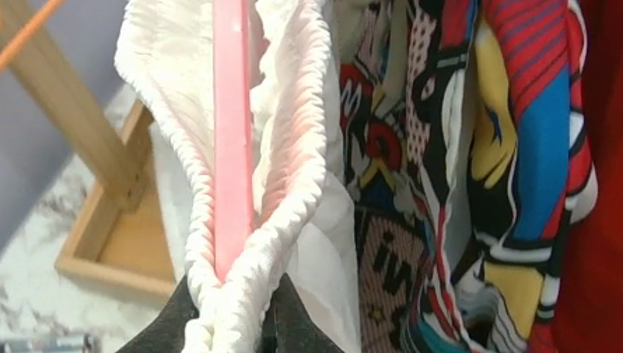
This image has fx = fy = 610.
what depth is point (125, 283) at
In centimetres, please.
About 58.2 centimetres from the camera.
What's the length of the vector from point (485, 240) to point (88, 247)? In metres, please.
It's about 0.539 metres.
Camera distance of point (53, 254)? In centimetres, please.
67.6 centimetres.
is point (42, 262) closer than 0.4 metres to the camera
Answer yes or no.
No
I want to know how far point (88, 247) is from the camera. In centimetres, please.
Close to 63.2 centimetres.
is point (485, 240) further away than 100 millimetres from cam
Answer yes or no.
Yes
